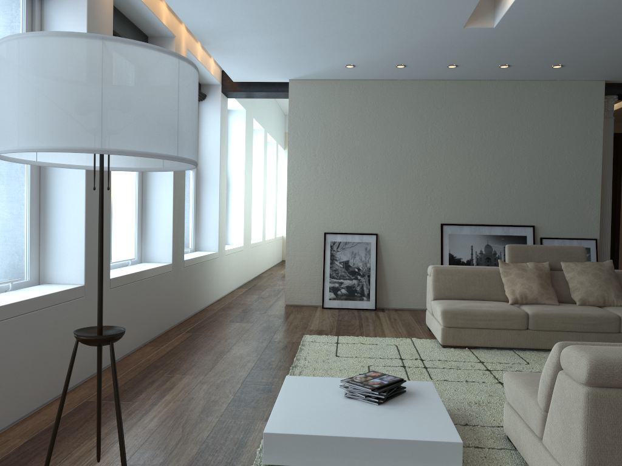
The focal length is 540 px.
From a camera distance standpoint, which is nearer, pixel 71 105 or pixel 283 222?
pixel 71 105

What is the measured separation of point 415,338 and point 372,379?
2.28m

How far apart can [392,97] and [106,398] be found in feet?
16.9

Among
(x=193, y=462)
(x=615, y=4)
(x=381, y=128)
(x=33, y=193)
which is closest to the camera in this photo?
(x=193, y=462)

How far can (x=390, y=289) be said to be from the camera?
7.08 meters

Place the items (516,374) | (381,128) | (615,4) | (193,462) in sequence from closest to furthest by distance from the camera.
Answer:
(193,462) < (516,374) < (615,4) < (381,128)

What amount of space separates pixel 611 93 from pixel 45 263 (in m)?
7.00

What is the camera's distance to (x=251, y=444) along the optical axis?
277cm

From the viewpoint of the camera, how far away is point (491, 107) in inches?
273

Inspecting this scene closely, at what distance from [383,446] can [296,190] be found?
4.98 metres

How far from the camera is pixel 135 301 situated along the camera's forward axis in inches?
182

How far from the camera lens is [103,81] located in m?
1.67

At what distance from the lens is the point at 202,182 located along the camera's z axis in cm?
751

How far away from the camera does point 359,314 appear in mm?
6612

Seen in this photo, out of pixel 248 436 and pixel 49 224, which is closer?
pixel 248 436

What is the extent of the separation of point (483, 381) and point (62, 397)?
290cm

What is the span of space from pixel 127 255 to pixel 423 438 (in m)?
3.70

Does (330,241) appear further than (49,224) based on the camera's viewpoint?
Yes

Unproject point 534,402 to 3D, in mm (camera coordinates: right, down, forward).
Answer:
(999, 760, 2412)

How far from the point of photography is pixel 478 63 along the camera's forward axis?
6206 mm

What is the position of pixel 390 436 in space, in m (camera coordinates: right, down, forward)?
(0.36, 0.93, 2.45)

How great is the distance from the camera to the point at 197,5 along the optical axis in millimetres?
4665

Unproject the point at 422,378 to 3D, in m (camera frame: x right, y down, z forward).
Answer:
(0.81, 1.06, 3.92)
